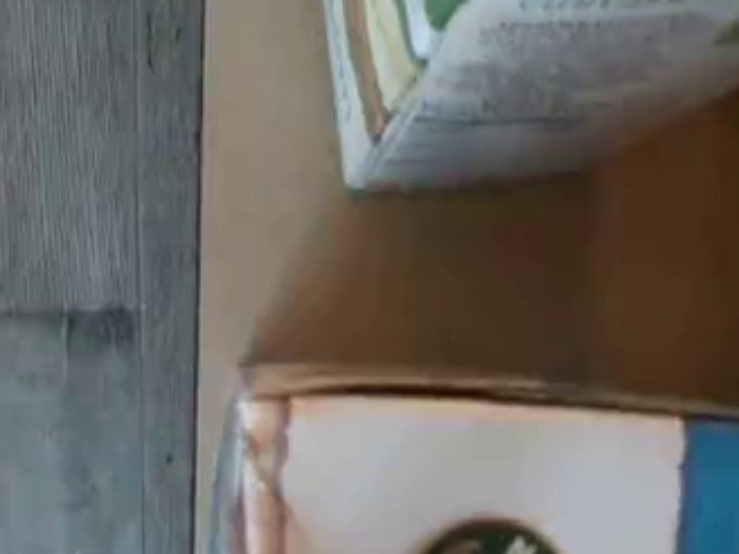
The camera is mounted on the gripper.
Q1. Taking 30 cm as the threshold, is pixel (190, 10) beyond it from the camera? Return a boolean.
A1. true

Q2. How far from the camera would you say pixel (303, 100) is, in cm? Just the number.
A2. 34.8

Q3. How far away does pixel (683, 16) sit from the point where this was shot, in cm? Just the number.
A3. 17.3

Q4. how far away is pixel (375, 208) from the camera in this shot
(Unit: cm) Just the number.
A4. 34.7

